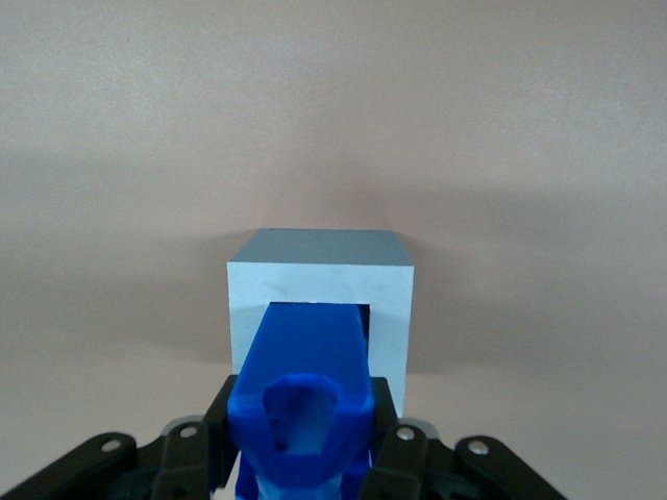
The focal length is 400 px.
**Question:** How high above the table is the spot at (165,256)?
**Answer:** 0.0 cm

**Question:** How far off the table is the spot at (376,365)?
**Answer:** 7.7 cm

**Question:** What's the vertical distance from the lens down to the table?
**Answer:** 26.1 cm

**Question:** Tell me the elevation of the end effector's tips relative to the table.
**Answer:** 12.6 cm

